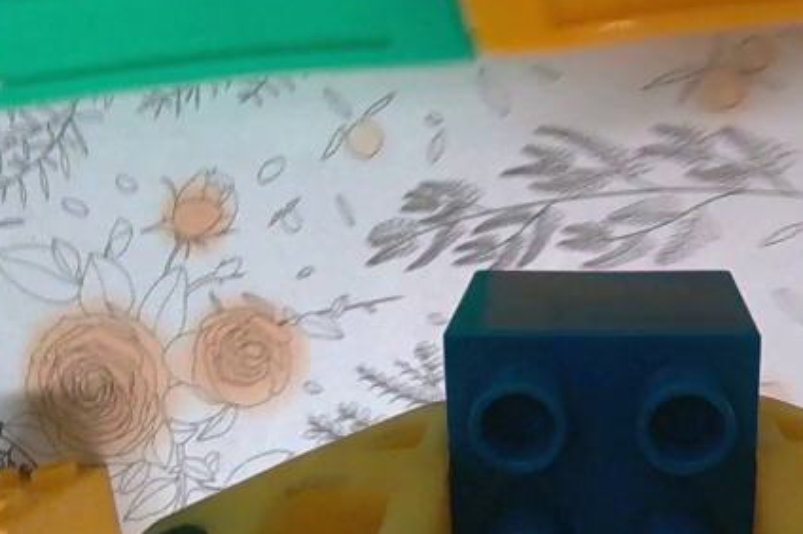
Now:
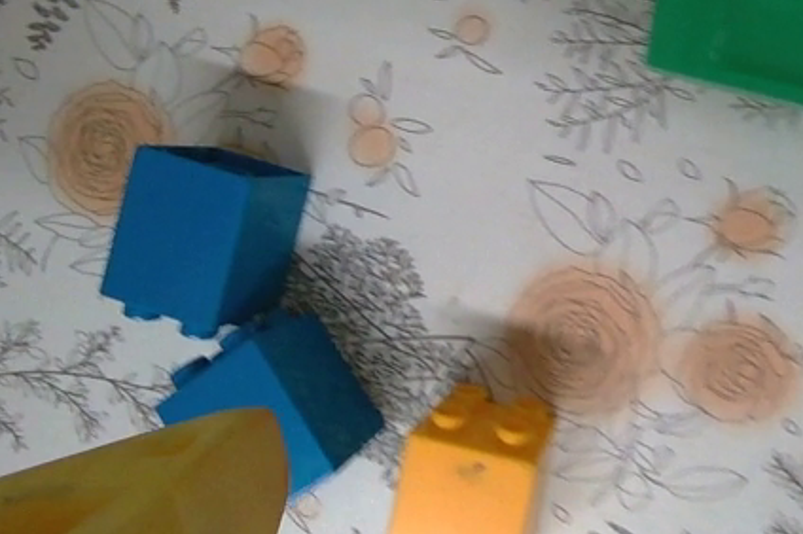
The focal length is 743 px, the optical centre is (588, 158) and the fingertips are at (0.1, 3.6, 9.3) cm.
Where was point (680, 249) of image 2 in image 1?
[148, 261]
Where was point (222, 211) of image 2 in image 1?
out of view
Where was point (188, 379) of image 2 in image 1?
out of view
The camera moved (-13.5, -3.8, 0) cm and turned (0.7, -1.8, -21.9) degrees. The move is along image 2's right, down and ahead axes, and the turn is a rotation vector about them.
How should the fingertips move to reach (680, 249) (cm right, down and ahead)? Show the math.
Same point in image 1: (148, 261)
Lens distortion: small
Without the rotation = (148, 261) rotated by (-0.7, 1.8, 21.9) degrees = (170, 104)
Disparity in x = 170 - 680 = -510 px
Pixels from centre = 170 - 588 = -418 px
Depth = (focal length * move right - pixels from centre * move ahead) / disparity = (743 * (-13.5) - (-418) * 0) / (-510) = (-10030.5 - 0) / (-510) = -10030.5 / (-510) = 19.7 cm
Right of the camera = (x - centre x) * depth / focal length = (680 - 588) * 19.7 / 743 = 2.4 cm
Down from the camera = (y - centre y) * depth / focal length = (249 - 158) * 19.7 / 743 = 2.4 cm
From the fingertips = (right, down, depth) - fingertips = (2.4, 2.4, 19.7) - (0.1, 3.6, 9.3) = (2.3, -1.2, 10.4) cm
Between the fingers? no
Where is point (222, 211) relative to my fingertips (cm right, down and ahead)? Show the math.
Same point in image 1: out of view, so can't triangulate
Depth: about 17.6 cm
Right of the camera = (x - centre x) * depth / focal length = (222 - 588) * 17.6 / 743 = -8.7 cm
Down from the camera = (y - centre y) * depth / focal length = (211 - 158) * 17.6 / 743 = 1.3 cm
From the fingertips = (right, down, depth) - fingertips = (-8.7, 1.3, 17.6) - (0.1, 3.6, 9.3) = (-8.8, -2.3, 8.3) cm
Between the fingers? no
